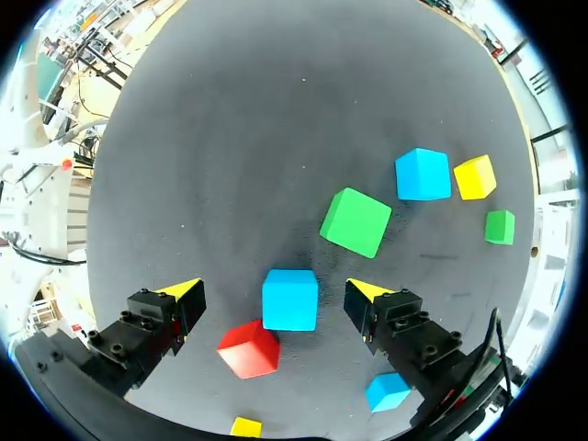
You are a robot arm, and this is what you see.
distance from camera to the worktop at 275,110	12.7 centimeters
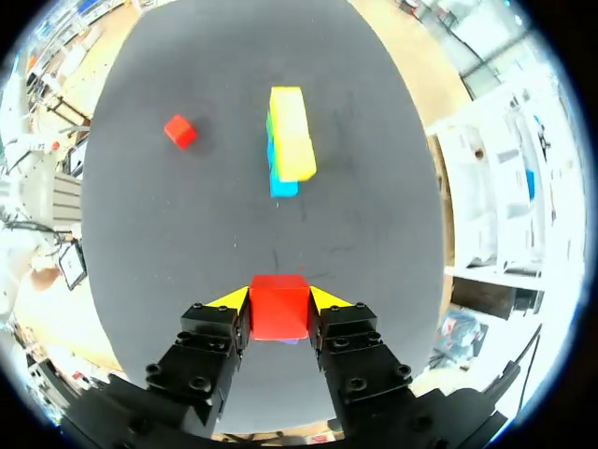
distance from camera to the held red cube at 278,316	9.8 centimeters
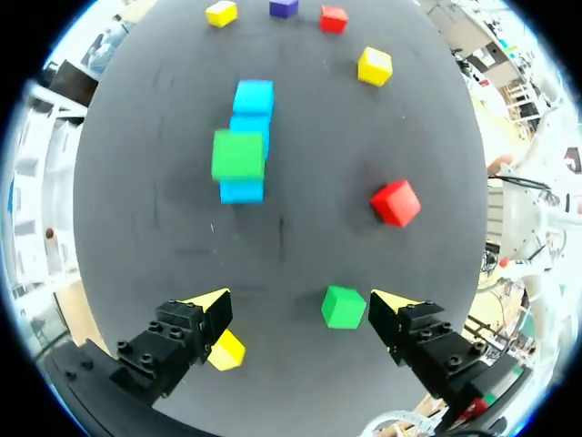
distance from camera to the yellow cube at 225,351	14.5 centimeters
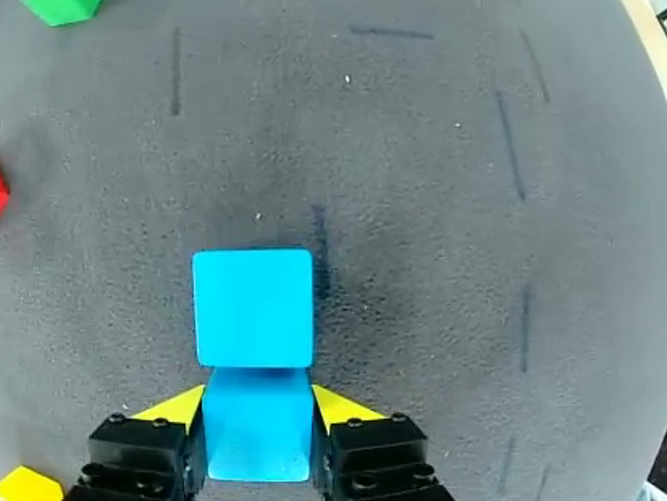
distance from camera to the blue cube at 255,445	7.9 centimeters
